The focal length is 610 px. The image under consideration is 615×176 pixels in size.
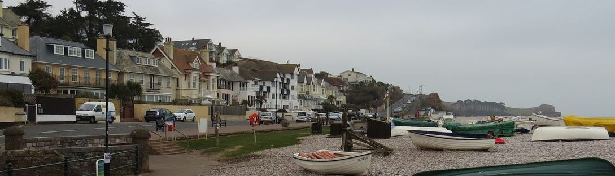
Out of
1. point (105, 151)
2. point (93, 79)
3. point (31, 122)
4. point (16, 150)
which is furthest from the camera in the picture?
point (93, 79)

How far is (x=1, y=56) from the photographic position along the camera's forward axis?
48.9 meters

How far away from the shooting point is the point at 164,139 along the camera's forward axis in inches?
1145

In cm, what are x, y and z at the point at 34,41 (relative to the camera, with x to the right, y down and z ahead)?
(-2448, -421, 5639)

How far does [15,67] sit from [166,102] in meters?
13.0

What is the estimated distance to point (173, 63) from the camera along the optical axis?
232 feet

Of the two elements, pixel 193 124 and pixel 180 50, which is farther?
pixel 180 50

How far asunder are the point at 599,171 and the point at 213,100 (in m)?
62.4

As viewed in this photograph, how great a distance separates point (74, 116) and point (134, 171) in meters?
26.8

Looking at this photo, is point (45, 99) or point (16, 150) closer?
point (16, 150)

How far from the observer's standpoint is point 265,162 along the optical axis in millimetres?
22459

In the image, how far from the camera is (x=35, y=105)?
135ft

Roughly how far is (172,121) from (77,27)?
51793 mm

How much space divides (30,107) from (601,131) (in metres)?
34.8

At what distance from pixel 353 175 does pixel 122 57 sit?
167 ft

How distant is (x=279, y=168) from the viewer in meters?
20.2

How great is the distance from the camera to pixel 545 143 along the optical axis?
3080 centimetres

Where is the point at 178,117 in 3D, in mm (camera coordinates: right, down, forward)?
(-10381, 2335, 49944)

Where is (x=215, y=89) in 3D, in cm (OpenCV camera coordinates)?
(-1136, 17, 7648)

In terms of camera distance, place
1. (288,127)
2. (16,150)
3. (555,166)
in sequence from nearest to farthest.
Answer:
(555,166) < (16,150) < (288,127)

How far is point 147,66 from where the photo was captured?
67.1 meters

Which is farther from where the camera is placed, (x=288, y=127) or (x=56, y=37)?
(x=56, y=37)

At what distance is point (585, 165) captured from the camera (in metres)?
13.8
